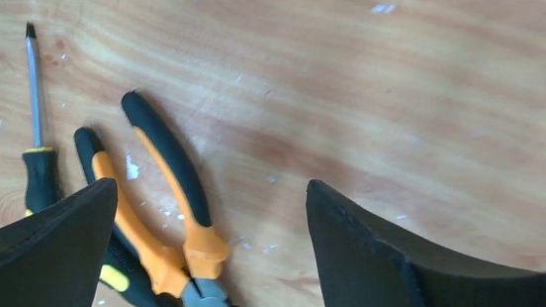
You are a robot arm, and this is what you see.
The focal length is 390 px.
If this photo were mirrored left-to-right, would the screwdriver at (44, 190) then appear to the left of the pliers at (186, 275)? no
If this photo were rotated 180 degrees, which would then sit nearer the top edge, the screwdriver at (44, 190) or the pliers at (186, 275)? the pliers
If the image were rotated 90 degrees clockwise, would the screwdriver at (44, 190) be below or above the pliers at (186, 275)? above
